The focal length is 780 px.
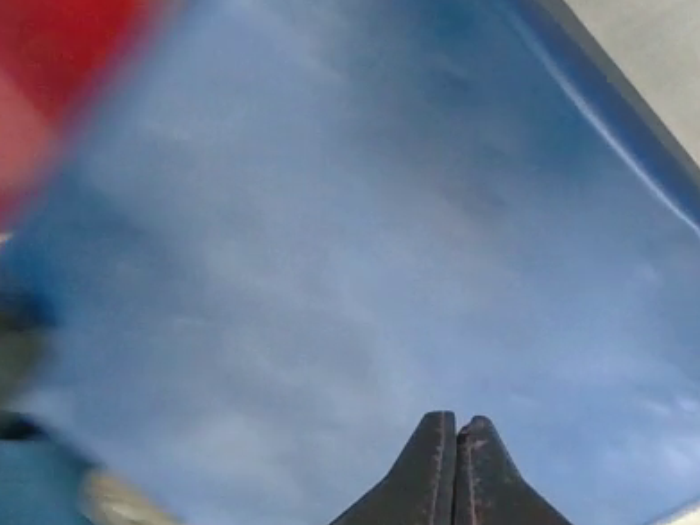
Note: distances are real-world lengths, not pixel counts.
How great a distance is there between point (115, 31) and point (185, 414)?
11.8 cm

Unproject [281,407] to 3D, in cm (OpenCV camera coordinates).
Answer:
(-1.9, 4.1, 22.3)

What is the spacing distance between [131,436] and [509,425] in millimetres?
115

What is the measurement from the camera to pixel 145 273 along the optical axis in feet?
0.703

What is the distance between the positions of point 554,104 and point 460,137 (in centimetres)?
2.2

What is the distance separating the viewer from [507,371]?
0.649 ft

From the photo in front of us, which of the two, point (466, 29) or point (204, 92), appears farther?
point (204, 92)

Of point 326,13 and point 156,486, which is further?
point 156,486

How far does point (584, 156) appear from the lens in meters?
0.168

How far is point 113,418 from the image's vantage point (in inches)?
9.45

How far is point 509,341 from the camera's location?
0.635 feet

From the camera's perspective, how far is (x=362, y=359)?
20.9 cm

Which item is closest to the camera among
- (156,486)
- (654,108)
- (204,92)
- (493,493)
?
(493,493)

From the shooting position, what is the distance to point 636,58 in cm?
21.5

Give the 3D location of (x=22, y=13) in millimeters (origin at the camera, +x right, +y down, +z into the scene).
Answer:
(-99, -76, 263)

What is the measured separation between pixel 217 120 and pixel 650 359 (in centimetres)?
11.9

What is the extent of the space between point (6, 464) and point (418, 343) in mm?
223

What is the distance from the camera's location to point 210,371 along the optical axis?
223 millimetres

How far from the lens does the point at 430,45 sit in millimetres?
168

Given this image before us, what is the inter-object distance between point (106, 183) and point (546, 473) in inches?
5.44

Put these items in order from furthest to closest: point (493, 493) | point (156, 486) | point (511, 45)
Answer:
point (156, 486), point (511, 45), point (493, 493)

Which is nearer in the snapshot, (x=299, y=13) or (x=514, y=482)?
(x=514, y=482)

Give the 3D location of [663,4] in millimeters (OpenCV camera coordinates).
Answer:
(86, -71, 207)
